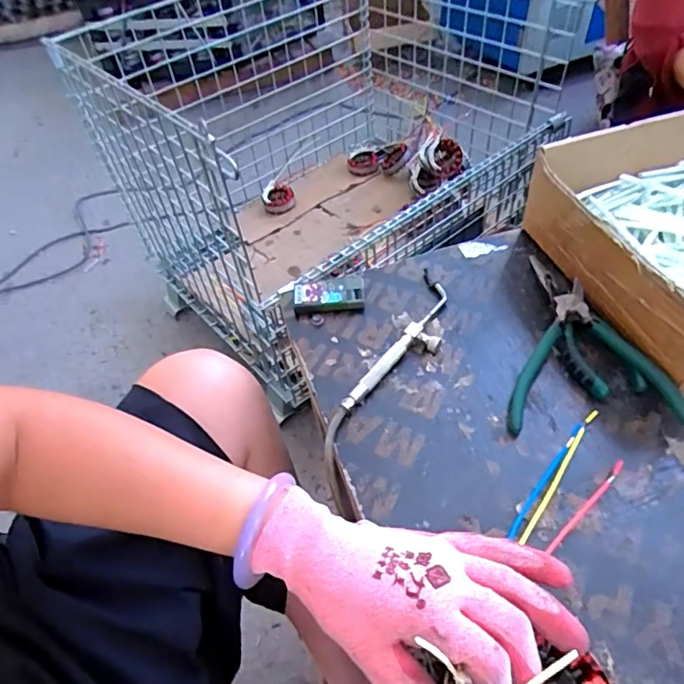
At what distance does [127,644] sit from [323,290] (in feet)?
1.049

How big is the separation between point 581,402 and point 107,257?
1436mm

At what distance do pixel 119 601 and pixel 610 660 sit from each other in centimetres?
32.6

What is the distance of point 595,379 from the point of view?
0.412 m

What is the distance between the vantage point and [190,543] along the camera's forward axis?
32.5cm

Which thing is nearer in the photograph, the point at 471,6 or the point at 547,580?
the point at 547,580

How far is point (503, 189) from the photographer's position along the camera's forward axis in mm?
1045

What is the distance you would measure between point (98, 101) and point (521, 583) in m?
1.051

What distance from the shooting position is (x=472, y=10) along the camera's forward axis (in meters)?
1.063

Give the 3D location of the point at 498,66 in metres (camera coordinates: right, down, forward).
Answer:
(0.339, -0.598, 1.133)

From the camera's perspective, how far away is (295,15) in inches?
49.59

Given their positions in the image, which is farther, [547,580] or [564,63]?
[564,63]

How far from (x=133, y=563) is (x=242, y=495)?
0.481ft

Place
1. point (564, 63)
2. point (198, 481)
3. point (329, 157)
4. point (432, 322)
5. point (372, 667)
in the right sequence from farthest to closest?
point (329, 157) > point (564, 63) > point (432, 322) > point (198, 481) > point (372, 667)

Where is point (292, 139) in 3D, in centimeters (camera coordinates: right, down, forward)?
(-13.2, -53.8, 138.8)

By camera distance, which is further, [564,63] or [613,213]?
[564,63]

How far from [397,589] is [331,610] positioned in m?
0.037

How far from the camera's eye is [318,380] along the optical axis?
17.51 inches

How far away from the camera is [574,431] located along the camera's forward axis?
0.393m

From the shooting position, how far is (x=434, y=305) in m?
0.484

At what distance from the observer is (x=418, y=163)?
1296 mm

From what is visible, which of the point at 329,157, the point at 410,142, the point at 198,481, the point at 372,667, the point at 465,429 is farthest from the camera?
the point at 329,157

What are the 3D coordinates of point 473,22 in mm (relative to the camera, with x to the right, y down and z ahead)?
(276, -669, 1092)
